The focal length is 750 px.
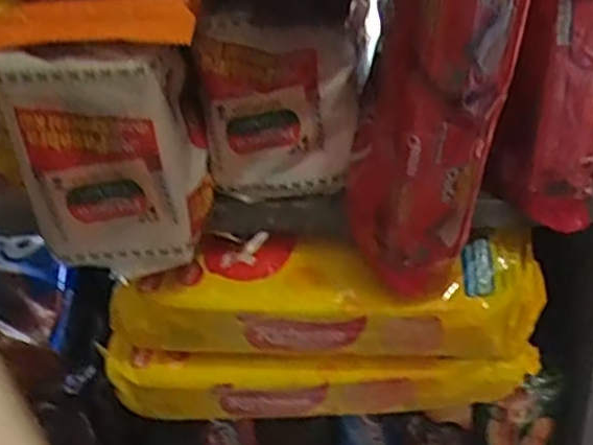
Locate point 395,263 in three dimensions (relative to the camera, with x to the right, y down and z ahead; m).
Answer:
(0.046, 0.019, 0.354)

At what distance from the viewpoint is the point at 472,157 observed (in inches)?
12.34

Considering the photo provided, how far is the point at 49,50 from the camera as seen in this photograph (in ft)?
1.04

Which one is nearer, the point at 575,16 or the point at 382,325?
the point at 575,16

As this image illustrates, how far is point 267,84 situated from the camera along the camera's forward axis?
1.214 ft

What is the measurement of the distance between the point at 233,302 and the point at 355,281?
6.5 centimetres

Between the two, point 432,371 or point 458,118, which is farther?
point 432,371

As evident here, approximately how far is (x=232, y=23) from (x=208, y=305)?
0.471ft

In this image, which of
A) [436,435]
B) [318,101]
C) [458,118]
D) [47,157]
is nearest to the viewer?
[458,118]

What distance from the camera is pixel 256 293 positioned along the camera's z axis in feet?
1.27

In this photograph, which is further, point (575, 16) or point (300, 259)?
point (300, 259)

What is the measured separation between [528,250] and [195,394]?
7.81 inches

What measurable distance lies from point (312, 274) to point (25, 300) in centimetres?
22.3

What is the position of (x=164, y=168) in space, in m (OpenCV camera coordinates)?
(-0.060, -0.025, 0.338)

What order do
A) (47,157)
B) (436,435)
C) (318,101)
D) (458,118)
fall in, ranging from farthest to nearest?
(436,435) > (318,101) > (47,157) > (458,118)

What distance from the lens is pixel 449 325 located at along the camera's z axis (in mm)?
377

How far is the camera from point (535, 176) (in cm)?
36.6

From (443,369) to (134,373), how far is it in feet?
0.56

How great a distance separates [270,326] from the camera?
39.3 centimetres

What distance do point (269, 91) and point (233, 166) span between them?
44 millimetres

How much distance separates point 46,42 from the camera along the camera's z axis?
12.43 inches

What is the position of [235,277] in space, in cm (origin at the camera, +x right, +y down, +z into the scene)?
(-3.3, 2.9, 39.9)

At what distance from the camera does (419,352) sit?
39.4cm
